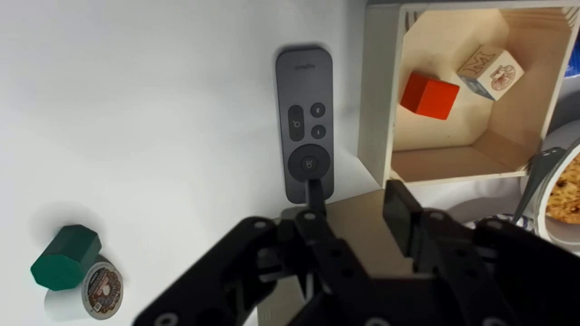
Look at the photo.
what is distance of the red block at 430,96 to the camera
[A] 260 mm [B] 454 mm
A
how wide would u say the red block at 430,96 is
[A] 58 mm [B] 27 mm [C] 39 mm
C
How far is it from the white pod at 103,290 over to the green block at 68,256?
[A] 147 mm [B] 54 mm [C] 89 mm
B
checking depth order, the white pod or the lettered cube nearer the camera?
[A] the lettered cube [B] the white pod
A
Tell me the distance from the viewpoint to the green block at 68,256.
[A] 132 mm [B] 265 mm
B
